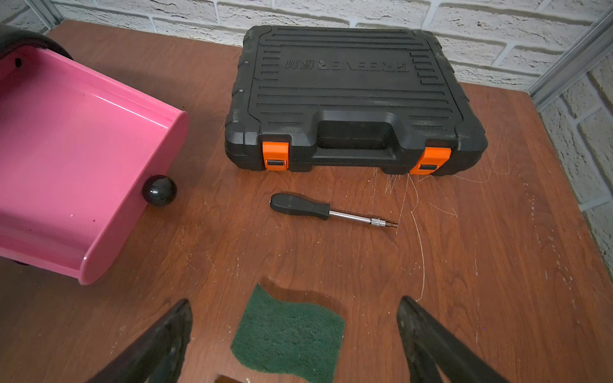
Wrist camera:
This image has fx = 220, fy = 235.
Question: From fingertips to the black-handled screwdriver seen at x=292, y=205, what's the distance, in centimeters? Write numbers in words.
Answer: twenty-one centimetres

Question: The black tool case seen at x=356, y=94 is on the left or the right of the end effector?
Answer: right

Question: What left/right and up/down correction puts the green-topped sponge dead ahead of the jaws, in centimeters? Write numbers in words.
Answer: one centimetre left, fifteen centimetres down

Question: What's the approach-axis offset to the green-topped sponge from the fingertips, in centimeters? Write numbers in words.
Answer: eight centimetres

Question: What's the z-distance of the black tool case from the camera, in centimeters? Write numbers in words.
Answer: thirty-two centimetres

